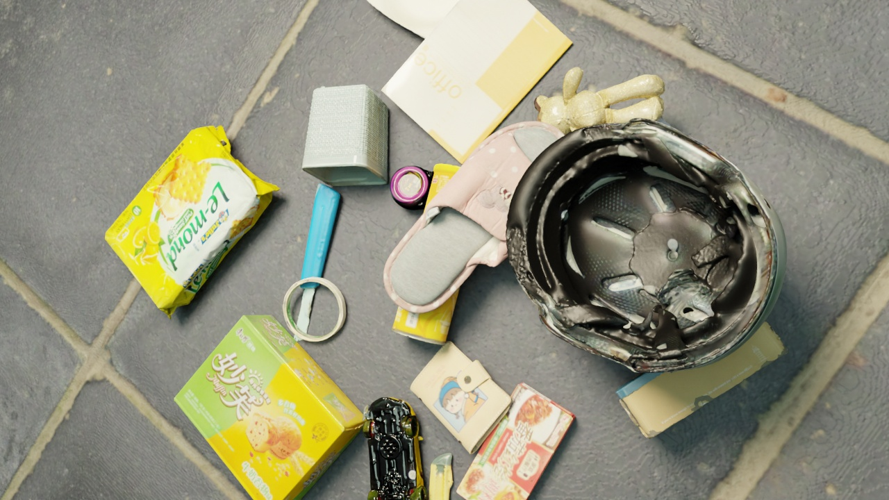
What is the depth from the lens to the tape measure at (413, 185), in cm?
82.2
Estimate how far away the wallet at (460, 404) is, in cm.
77.3
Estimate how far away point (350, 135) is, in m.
0.788
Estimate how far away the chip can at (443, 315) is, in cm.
78.3
